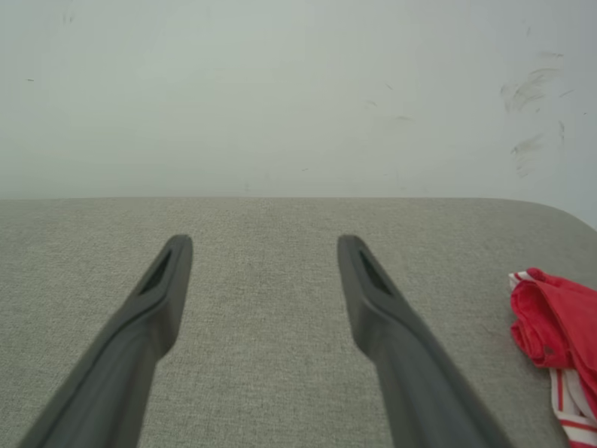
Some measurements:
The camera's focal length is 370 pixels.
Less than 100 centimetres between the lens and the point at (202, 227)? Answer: yes
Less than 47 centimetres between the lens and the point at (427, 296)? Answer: yes
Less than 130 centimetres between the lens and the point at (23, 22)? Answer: yes
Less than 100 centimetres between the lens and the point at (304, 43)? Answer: yes
